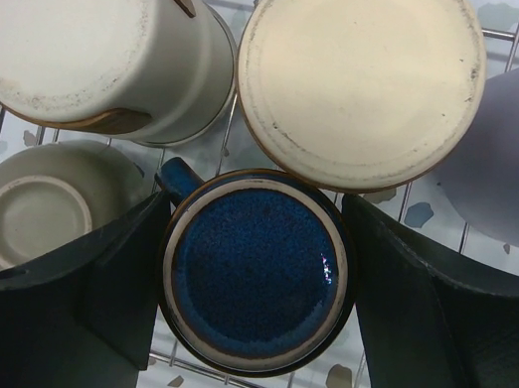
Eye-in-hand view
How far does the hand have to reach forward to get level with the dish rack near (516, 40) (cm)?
6.9 centimeters more.
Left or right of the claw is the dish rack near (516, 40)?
right
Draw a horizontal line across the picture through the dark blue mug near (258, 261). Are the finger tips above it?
Yes.
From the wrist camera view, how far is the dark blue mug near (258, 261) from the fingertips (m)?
Estimated at 0.042 meters.
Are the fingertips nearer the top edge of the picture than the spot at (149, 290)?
Yes.
